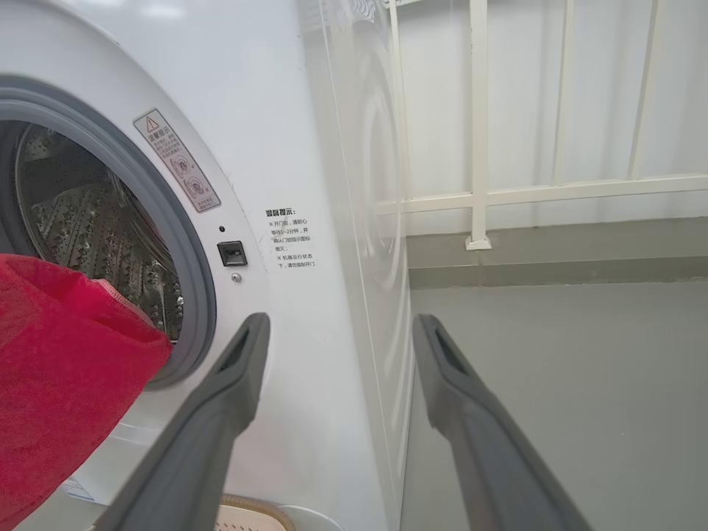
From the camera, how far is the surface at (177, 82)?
About 0.222 metres

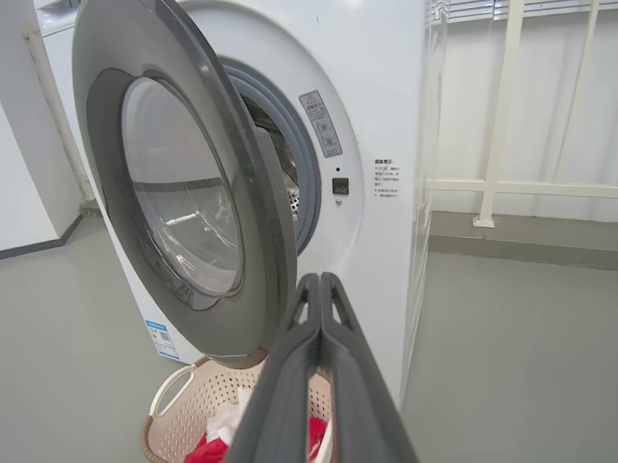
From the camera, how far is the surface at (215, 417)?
About 0.573 metres

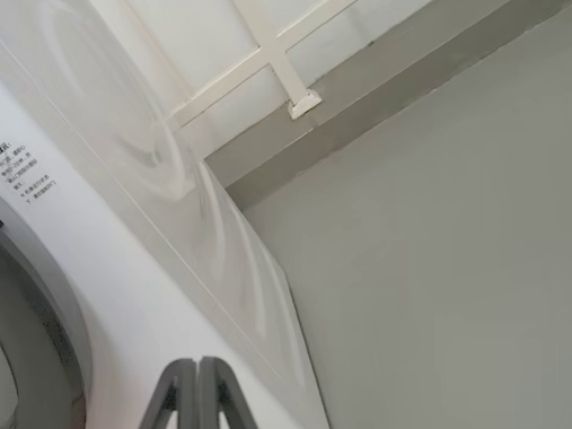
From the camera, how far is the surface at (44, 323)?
About 0.398 metres

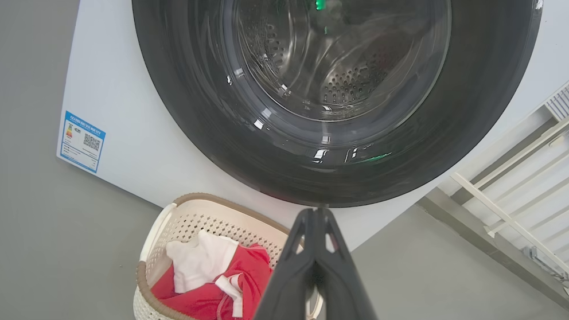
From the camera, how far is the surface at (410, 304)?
About 0.832 metres

